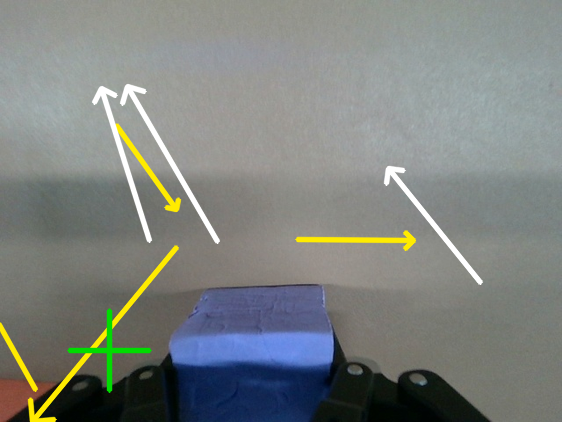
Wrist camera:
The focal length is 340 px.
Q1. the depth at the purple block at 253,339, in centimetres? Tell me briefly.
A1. Roughly 11.9 centimeters.

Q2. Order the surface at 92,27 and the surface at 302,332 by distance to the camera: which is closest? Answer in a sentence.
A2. The surface at 302,332 is nearer the lens.

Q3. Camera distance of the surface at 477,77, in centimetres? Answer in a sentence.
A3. It's 16.0 centimeters away.

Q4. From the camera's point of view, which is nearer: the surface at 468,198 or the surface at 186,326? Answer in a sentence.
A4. The surface at 186,326 is closer.

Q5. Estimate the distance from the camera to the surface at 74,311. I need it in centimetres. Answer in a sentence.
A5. That's 17.6 centimeters.

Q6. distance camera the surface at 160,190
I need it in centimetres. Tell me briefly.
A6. Roughly 16.7 centimeters.

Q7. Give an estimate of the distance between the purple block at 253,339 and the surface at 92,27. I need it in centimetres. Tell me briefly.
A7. Best guess: 15.6 centimeters.

